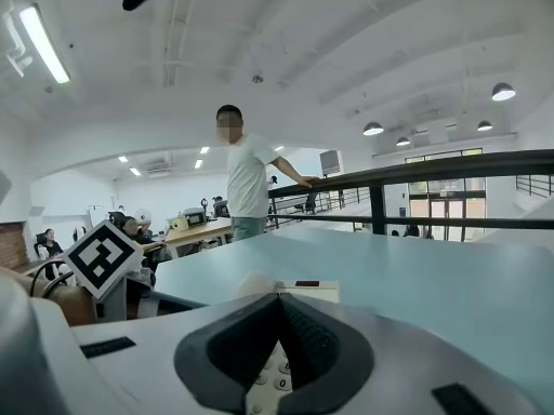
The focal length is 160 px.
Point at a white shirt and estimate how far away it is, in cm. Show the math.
Pixel: (248, 156)
Edges: (241, 216), (257, 136)
Span in the image = sqrt((257 - 241)^2 + (216 - 136)^2) = 82 px
Real span: about 63.1 cm
Depth = focal length * real span / span in the image = 160 * 63.1 / 82 = 123.1 cm
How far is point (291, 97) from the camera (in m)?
3.75
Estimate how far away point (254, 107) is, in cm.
335.0
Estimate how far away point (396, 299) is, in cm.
25.3
